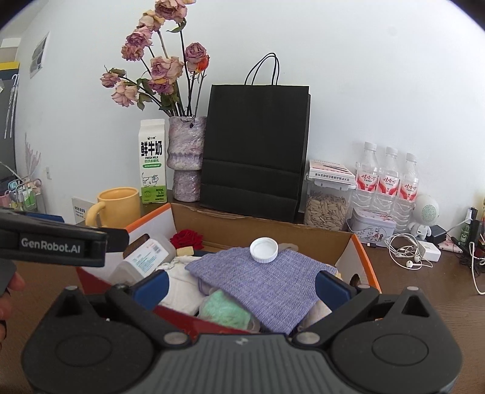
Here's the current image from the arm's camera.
Q: Should the orange-edged cardboard box at pixel (364, 258) be moved right or left so that it lands in the horizontal middle of the photo?
A: left
Q: If the gripper picked up the yellow mug, would it bring it closer to the camera or farther from the camera to place it at the white cap at pixel (264, 249)?
A: closer
Q: Across the image, toward the orange-edged cardboard box at pixel (364, 258), which way does the white cap at pixel (264, 249) need to go? Left or right?
A: right
Q: Relative to the camera, is the orange-edged cardboard box at pixel (364, 258) closer or farther than the yellow mug?
A: closer
